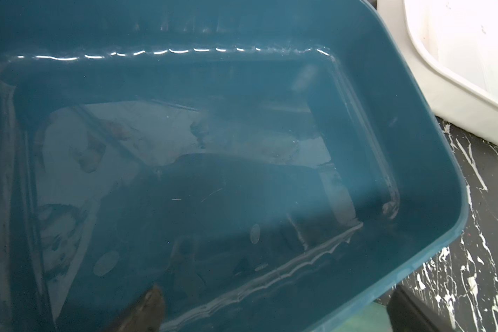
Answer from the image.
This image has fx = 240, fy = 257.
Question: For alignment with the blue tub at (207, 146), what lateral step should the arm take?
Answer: left by 6.1 cm

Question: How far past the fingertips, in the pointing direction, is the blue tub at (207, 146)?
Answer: 12.5 cm

